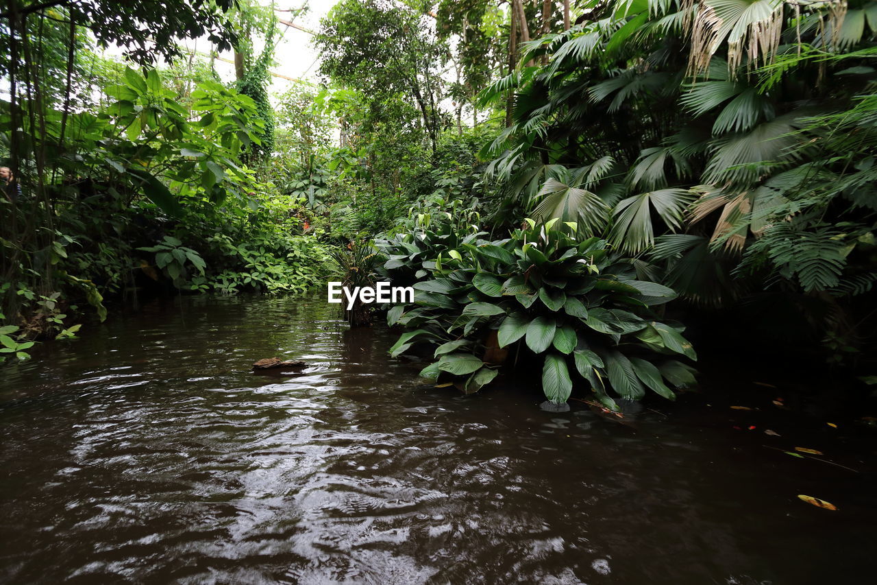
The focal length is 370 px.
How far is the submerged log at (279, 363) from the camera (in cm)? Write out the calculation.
Endpoints: (252, 365), (305, 362)
Real size ≈ 37.3 cm
Size in the image = √((305 − 252)² + (365 − 362)²) = 53 px
Depth = focal length × real size ÷ size in the image = 370 × 37.3 ÷ 53 = 260.4 cm
